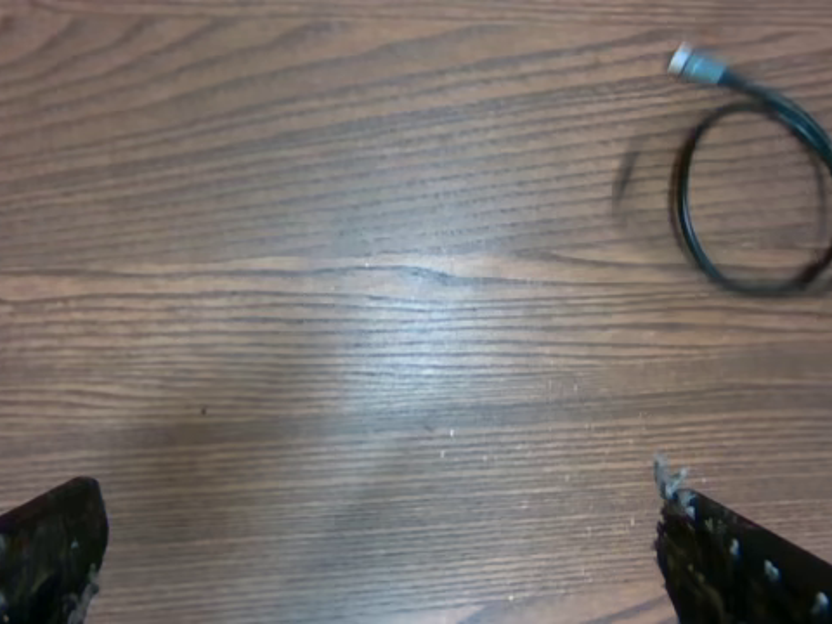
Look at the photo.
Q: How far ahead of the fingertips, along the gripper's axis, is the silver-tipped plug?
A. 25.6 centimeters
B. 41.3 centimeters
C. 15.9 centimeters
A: A
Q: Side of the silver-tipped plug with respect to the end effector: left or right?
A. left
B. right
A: B
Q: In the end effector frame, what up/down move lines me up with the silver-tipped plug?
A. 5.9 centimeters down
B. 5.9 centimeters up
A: B
